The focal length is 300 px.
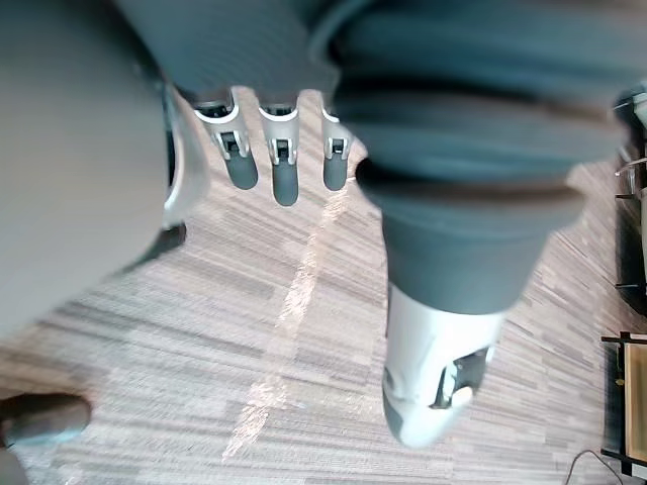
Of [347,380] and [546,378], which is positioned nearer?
[347,380]

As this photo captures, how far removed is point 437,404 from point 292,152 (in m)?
0.131

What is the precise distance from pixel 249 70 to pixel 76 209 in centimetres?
5.0

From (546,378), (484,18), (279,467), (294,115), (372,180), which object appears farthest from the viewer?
(546,378)

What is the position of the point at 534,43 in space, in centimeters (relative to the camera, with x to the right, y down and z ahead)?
(2.6, -2.6, 3.9)

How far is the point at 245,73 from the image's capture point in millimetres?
68

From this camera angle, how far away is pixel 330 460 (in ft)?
2.191

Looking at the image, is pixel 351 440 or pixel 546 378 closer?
pixel 351 440

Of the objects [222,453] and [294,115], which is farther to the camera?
[222,453]

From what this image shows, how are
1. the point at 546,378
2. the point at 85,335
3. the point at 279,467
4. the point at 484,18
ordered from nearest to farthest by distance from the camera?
the point at 484,18
the point at 85,335
the point at 279,467
the point at 546,378

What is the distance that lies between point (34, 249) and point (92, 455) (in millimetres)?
596

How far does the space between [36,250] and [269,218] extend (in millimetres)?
612

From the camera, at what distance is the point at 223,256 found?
607mm

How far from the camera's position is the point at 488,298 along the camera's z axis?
0.061 m

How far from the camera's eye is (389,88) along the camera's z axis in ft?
0.165

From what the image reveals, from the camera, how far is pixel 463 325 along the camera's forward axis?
63mm

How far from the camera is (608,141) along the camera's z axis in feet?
0.166

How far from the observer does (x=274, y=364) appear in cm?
63.3

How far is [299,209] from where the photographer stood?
0.710 metres

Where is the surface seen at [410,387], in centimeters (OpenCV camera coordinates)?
(2.0, 3.4, 7.5)

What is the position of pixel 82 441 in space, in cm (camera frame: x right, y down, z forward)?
(-37.9, 29.2, 46.3)

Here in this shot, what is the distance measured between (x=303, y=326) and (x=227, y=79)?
64.3cm

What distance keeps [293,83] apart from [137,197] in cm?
5.4
